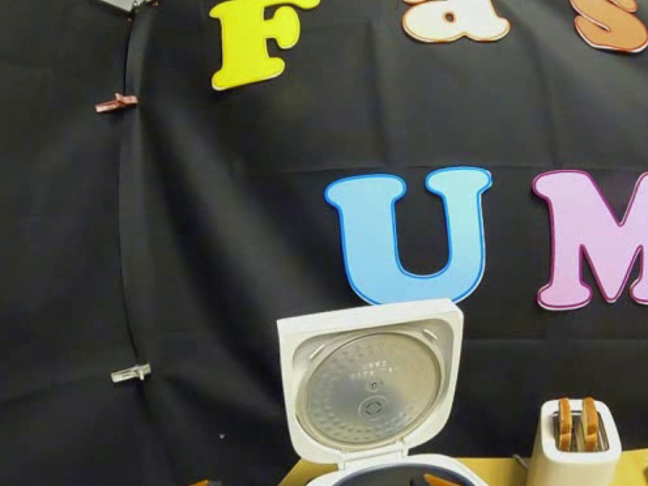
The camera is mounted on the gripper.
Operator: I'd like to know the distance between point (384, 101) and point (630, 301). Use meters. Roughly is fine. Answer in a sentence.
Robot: From point (384, 101) to point (630, 301) it is 0.68 m.
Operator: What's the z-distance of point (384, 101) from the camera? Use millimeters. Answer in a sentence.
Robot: Point (384, 101) is at a depth of 814 mm.
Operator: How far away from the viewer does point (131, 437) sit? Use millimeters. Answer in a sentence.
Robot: The z-distance from the camera to point (131, 437) is 792 mm.
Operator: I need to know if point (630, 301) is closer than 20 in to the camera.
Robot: Nope
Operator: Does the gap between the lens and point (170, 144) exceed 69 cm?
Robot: Yep
